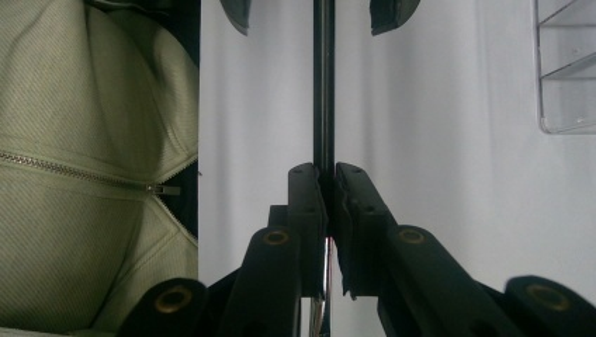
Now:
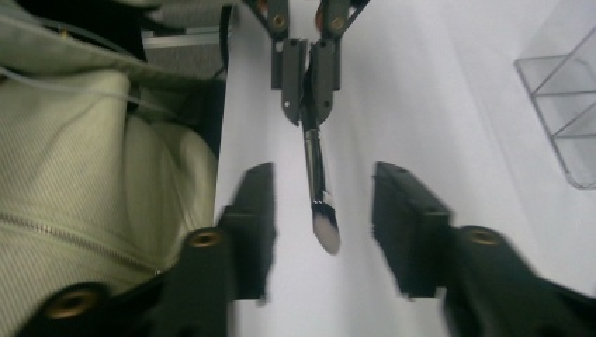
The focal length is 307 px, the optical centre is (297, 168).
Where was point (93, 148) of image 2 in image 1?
[58, 69]
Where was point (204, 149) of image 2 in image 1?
[181, 54]
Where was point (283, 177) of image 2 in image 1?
[266, 106]
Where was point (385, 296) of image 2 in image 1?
hidden
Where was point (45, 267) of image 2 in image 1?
[42, 196]
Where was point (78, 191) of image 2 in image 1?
[54, 121]
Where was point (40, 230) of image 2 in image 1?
[25, 163]
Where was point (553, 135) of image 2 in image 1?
[542, 76]
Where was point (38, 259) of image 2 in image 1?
[33, 189]
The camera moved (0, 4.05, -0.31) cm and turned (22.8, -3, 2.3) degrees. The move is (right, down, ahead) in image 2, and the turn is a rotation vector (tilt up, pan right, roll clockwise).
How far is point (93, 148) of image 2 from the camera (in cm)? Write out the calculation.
Same point in image 1: (58, 69)
Lens distortion: small
With the camera's turn undone = (58, 69) rotated by (-22.8, 3, -2.3) degrees = (90, 204)
Shift in y = 204 − 148 = 56 px
Pixels from centre = 204 − 168 = 36 px
Depth = (focal length × move down − pixels from centre × move ahead) ÷ shift = (307 × 4.05 − 36 × (-0.31)) ÷ 56 = (1243.35 − (-11.16)) ÷ 56 = 1254.51 ÷ 56 = 22.4 cm
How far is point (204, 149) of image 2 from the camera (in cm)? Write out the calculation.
Same point in image 1: (181, 54)
Lens distortion: small
With the camera's turn undone = (181, 54) rotated by (-22.8, 3, -2.3) degrees = (204, 186)
Shift in y = 186 − 149 = 37 px
Pixels from centre = 186 − 168 = 18 px
Depth = (focal length × move down − pixels from centre × move ahead) ÷ shift = (307 × 4.05 − 18 × (-0.31)) ÷ 37 = (1243.35 − (-5.58)) ÷ 37 = 1248.93 ÷ 37 = 33.8 cm
